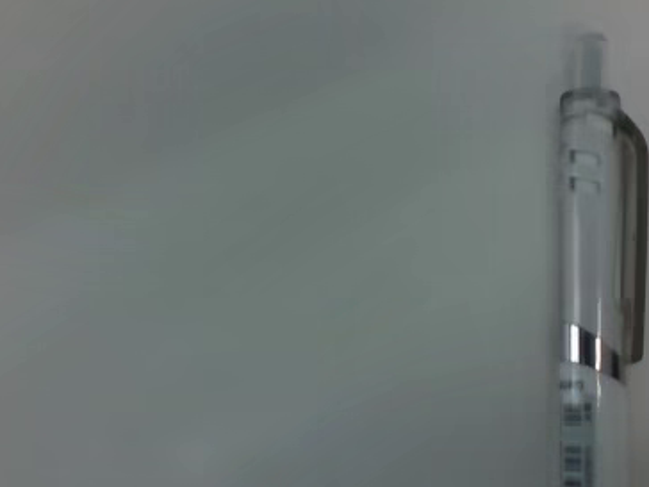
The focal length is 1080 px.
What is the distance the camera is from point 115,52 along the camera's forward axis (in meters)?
0.212

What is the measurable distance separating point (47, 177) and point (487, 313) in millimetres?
88

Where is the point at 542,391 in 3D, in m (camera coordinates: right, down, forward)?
(0.039, 0.026, 0.192)

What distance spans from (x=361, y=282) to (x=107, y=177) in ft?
0.174

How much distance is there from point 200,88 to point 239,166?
0.69 inches

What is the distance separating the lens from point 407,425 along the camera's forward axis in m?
0.194

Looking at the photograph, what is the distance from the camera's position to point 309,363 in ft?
0.649

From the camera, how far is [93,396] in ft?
0.658

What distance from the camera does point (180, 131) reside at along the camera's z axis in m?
0.208

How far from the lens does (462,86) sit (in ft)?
0.672

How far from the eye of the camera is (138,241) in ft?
0.673

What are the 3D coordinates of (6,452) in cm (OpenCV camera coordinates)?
(-5.9, 3.9, 20.0)

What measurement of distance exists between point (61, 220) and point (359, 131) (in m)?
0.059

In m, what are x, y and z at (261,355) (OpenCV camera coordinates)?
(-0.012, 0.021, 0.199)

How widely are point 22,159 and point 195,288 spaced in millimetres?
43

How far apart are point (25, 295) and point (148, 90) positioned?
4.6 centimetres

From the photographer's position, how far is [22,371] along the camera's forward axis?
203 millimetres

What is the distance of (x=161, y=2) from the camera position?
0.700 ft
